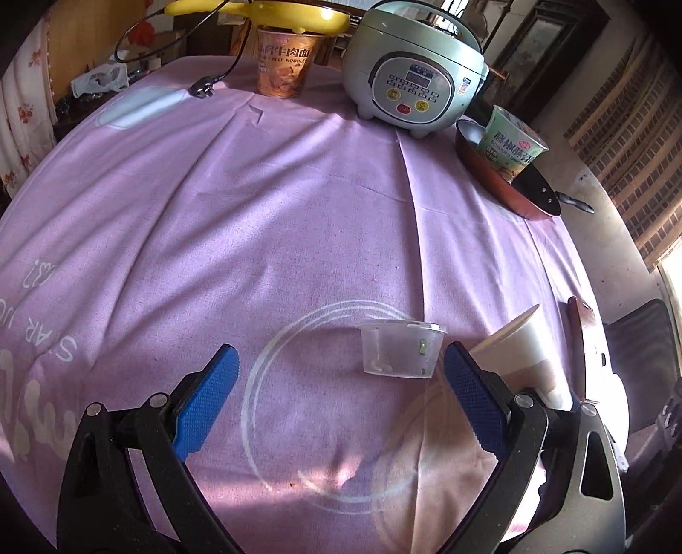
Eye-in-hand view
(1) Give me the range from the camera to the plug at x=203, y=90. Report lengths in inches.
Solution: 11.5 in
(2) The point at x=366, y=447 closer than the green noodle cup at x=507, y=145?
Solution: Yes
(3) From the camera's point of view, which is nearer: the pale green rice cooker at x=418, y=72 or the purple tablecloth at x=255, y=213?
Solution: The purple tablecloth
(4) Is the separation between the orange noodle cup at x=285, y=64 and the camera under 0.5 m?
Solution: Yes
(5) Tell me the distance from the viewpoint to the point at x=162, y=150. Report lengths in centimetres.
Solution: 21.6 cm
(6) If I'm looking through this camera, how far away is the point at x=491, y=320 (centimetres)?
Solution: 21.6 cm
